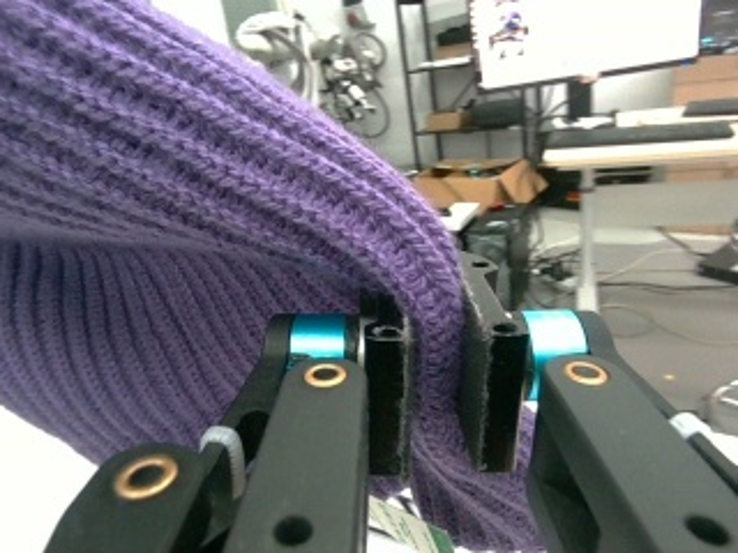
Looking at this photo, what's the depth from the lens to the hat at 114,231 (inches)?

Approximately 3.4 in.

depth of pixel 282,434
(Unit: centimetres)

Estimated at 6.0 cm.

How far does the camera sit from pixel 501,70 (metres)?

I'd say 1.549 m.

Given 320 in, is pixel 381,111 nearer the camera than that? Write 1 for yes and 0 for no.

1

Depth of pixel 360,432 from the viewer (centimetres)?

It's roughly 6.1 cm from the lens.

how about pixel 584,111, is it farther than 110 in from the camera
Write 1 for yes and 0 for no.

0

